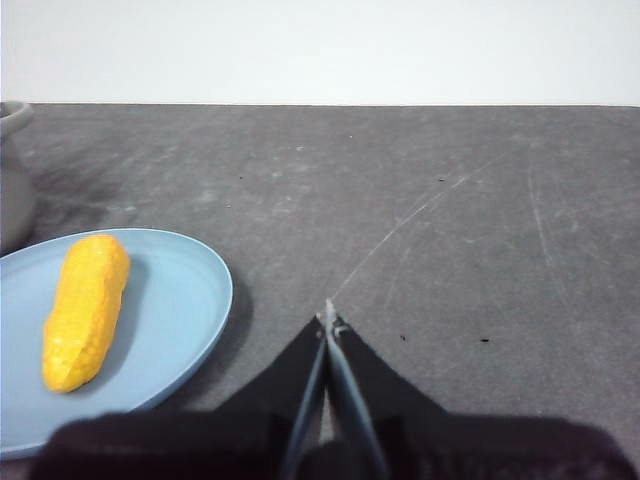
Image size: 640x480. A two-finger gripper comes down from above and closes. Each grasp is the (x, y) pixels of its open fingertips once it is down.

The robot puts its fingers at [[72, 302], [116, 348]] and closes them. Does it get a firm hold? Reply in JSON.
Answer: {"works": false, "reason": "too_narrow"}

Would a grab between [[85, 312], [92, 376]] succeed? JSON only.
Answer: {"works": false, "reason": "too_narrow"}

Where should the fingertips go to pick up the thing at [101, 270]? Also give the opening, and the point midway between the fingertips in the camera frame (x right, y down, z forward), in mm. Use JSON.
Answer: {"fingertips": [[33, 325], [154, 317]], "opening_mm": 77, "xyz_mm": [-153, 54, 297]}

